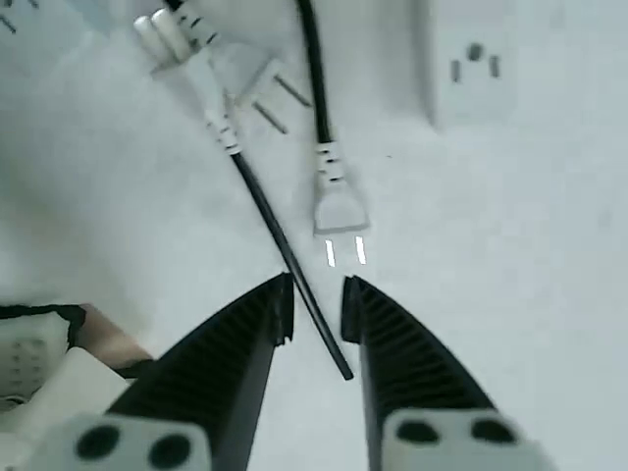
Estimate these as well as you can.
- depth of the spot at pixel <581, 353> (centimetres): 20.6
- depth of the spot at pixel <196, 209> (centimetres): 18.6
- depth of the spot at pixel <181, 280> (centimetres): 20.0
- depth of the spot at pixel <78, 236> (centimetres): 19.4
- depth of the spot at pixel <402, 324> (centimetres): 11.0
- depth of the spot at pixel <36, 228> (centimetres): 19.3
